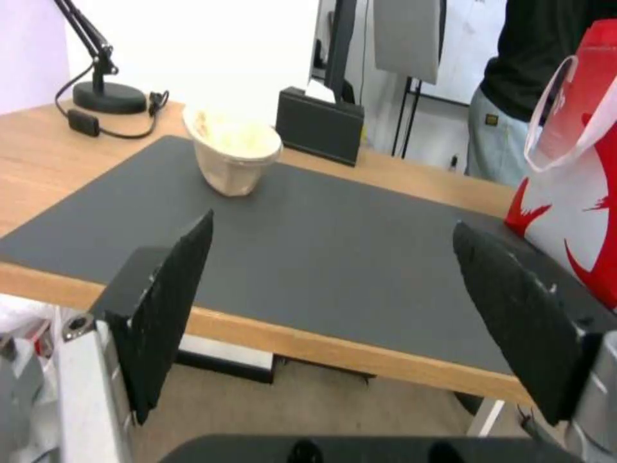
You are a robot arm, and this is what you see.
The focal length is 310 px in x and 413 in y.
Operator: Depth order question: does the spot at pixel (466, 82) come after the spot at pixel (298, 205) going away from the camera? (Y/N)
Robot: Y.
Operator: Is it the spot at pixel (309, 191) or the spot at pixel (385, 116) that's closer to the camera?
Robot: The spot at pixel (309, 191).
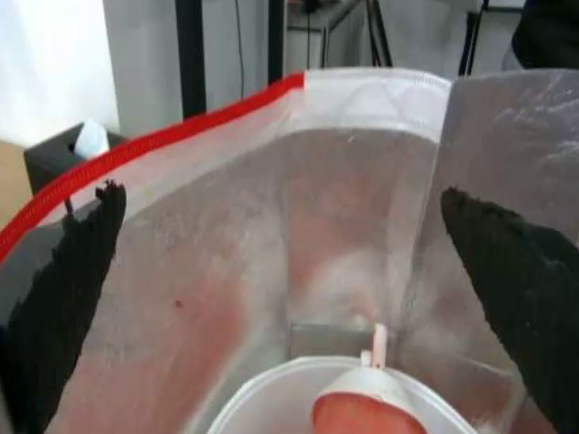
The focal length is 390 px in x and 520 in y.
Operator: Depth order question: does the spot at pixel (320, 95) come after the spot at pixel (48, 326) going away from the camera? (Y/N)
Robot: Y.
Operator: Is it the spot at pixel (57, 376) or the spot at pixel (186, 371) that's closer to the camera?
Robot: The spot at pixel (57, 376).
